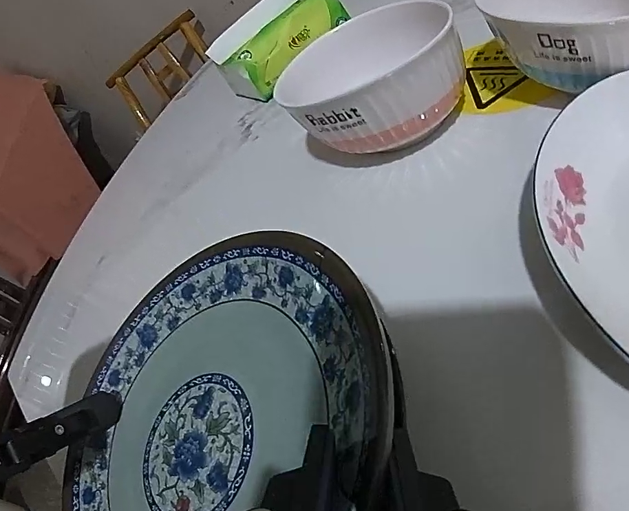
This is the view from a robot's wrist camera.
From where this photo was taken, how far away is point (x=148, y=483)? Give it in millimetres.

About 174 millimetres

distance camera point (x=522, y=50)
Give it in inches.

About 6.9 inches

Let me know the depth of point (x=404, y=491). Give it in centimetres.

About 7.9 centimetres

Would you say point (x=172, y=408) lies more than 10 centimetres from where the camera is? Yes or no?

Yes

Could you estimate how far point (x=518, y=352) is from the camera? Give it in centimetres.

About 13.9 centimetres

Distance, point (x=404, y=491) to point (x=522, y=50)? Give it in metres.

About 0.202 metres

